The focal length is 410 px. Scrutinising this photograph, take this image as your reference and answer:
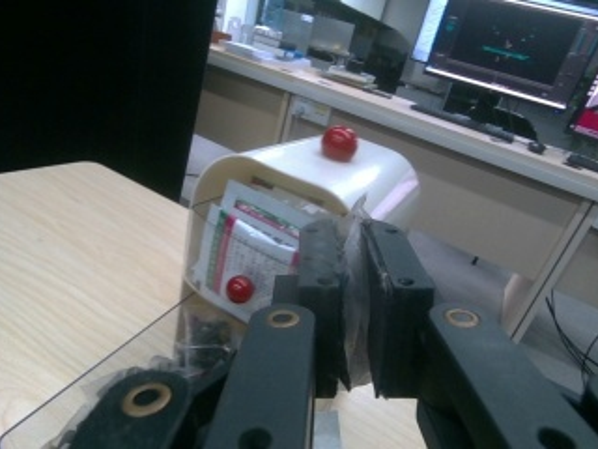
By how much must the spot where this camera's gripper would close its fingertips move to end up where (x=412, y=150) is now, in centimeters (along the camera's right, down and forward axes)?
(41.5, -28.5, 140.8)

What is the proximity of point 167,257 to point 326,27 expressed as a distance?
3792 millimetres

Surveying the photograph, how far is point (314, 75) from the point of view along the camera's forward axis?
1749mm

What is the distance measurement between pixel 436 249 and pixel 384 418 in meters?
2.052

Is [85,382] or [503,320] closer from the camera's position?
[85,382]

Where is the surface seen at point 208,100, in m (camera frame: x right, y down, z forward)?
(-0.408, -0.562, 1.844)

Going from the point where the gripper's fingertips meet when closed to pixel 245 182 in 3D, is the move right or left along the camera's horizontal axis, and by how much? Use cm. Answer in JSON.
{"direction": "left", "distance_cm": 4.6}

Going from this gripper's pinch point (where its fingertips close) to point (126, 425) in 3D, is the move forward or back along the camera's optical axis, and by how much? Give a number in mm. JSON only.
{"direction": "back", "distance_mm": 62}

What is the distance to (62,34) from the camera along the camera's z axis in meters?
1.060

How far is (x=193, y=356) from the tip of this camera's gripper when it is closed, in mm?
212

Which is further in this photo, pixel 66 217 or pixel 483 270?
pixel 483 270

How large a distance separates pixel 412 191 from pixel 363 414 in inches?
7.91

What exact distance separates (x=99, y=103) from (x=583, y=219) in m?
1.572

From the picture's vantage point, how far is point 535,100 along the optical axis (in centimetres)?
163.2

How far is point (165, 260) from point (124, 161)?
37.38 inches

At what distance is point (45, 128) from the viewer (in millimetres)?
1124

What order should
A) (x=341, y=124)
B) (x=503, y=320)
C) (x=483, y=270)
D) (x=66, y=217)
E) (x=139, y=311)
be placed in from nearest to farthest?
(x=139, y=311), (x=66, y=217), (x=341, y=124), (x=503, y=320), (x=483, y=270)

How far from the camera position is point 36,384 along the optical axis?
1.031 ft

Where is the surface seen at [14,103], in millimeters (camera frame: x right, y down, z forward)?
(-727, -308, 1049)

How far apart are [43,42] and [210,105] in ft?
2.785

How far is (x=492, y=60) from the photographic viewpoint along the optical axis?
165.2 cm

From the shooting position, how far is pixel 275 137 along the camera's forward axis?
5.744 ft

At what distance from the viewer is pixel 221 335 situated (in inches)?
11.75

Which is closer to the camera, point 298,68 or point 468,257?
point 298,68

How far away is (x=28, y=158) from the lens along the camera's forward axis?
1132 mm

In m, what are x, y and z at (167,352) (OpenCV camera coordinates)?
(-0.095, 0.092, 0.295)

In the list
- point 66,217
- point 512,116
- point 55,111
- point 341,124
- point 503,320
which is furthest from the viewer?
point 512,116
